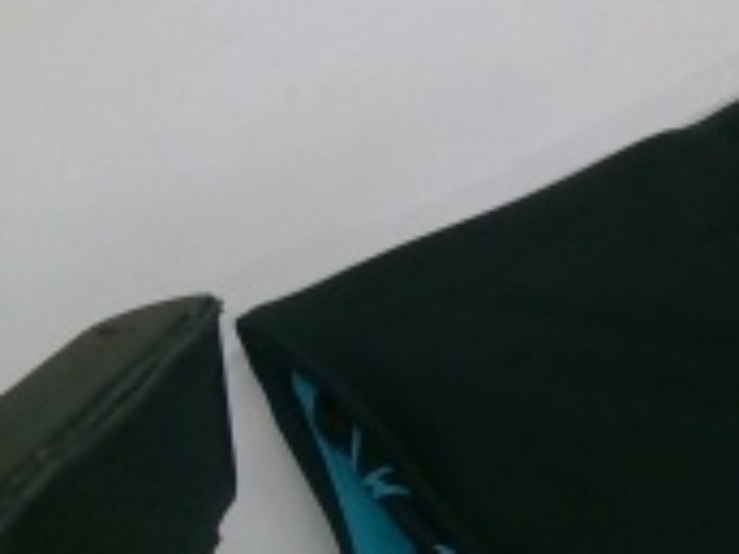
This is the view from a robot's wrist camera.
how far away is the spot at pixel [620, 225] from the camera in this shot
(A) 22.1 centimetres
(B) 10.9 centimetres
(A)
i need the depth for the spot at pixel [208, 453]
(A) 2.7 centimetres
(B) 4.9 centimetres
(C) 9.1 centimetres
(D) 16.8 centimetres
(C)
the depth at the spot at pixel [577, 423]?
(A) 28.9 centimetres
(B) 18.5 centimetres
(B)
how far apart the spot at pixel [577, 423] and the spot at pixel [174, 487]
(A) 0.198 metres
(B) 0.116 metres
(B)
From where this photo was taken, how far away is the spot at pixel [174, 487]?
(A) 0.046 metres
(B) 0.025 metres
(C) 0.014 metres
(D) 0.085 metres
(D)
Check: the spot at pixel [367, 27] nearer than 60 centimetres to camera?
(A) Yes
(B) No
(A)
